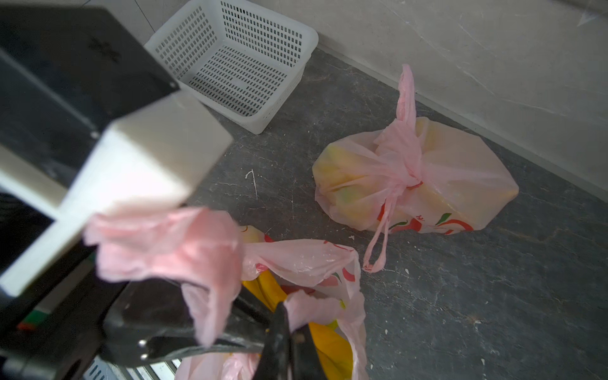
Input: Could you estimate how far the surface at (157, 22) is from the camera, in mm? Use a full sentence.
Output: Seen from the camera, the surface at (157, 22) lies at a depth of 545 millimetres.
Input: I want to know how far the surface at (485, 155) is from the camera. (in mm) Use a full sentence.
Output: The camera is separated from the surface at (485, 155) by 298 millimetres.
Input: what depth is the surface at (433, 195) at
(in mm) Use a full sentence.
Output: The distance between the lens and the surface at (433, 195) is 301 millimetres.
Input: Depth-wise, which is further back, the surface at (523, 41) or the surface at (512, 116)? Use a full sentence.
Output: As for the surface at (523, 41) and the surface at (512, 116), the farther away is the surface at (512, 116).
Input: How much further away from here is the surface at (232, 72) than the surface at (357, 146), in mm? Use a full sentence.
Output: The front-to-back separation from the surface at (357, 146) back to the surface at (232, 72) is 236 millimetres.
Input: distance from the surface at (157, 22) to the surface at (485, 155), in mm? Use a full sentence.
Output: As the crow flies, the surface at (157, 22) to the surface at (485, 155) is 754 millimetres.
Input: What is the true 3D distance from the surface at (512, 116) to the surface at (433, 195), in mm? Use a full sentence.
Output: The surface at (512, 116) and the surface at (433, 195) sit about 315 millimetres from each other.
